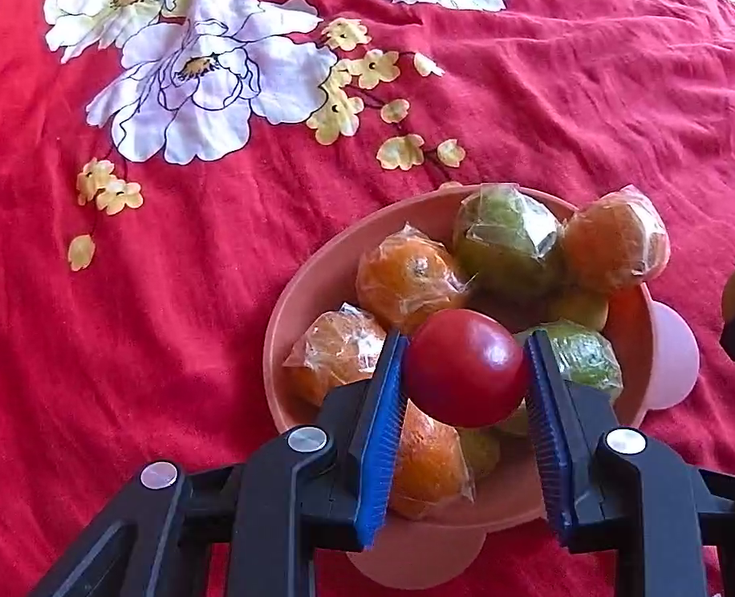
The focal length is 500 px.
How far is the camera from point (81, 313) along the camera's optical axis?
19.0 centimetres

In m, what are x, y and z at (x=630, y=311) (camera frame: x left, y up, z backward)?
(-0.107, -0.008, -0.184)

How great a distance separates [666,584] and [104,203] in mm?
245

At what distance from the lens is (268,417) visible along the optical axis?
176 millimetres

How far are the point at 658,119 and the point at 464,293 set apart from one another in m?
0.174

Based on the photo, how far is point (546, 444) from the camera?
87 mm

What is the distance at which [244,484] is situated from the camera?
75mm

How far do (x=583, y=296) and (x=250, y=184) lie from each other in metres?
0.155

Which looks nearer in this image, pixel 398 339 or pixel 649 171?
pixel 398 339

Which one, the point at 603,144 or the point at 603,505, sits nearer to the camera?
the point at 603,505

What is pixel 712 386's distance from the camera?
0.566 feet

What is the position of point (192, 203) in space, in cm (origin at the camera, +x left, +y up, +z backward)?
(8.1, 4.0, -21.4)

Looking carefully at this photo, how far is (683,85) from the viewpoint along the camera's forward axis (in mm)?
255

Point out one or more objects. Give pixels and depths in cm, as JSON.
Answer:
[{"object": "red tomato", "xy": [465, 368], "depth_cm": 10.9}, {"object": "salmon-pink bowl", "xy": [296, 311], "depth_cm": 18.7}]

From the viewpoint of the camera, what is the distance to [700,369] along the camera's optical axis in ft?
0.573

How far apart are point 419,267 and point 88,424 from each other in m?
0.147

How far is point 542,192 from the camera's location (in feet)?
0.673

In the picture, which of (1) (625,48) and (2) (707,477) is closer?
(2) (707,477)
